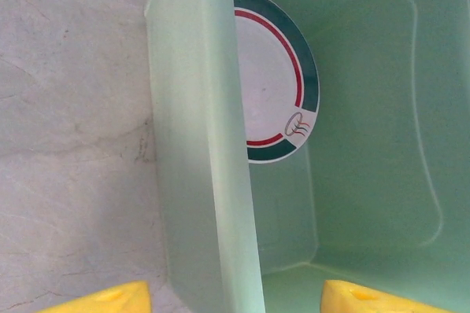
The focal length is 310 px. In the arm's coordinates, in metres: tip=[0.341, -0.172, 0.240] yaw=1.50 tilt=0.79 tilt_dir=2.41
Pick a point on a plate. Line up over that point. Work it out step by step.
Plate: at (273, 77)
Going straight down, the gripper lands at: (107, 250)
Error right in the picture ≈ 0.157 m
Error up in the picture ≈ 0.184 m
Picture right, in the arm's axes = (cos(yaw), sin(yaw)) = (cos(1.50), sin(1.50)) = (0.071, 0.997)
Picture up, in the arm's axes = (-sin(yaw), cos(yaw)) = (-0.997, 0.071)
Move = error right × picture right + error up × picture up = 0.157 × (0.071, 0.997) + 0.184 × (-0.997, 0.071) = (-0.172, 0.170) m
Goal = tip + move = (0.341, -0.172) + (-0.172, 0.170) = (0.169, -0.002) m
Length of the move = √((-0.172)² + 0.170²) = 0.242 m
Lined up before moving (within 0.02 m)? 0.242 ≥ 0.02, so no
